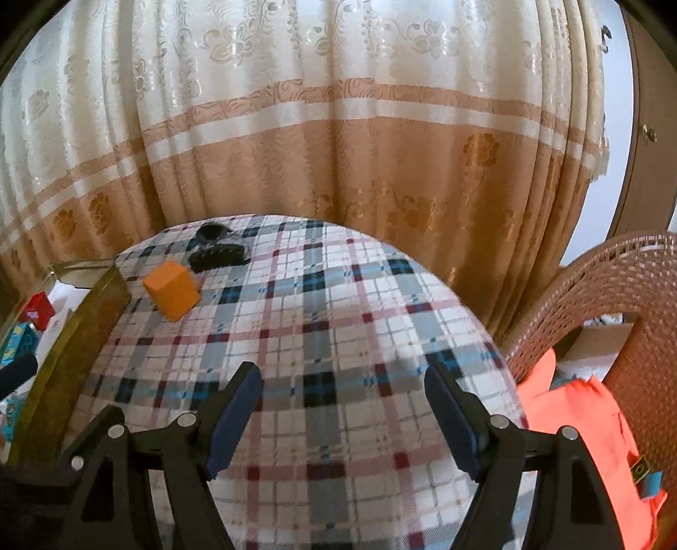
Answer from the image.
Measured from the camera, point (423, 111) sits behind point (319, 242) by 9 cm.
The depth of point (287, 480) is 11 cm.
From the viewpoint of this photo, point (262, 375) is 17 cm away.
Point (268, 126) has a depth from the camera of 32 cm.
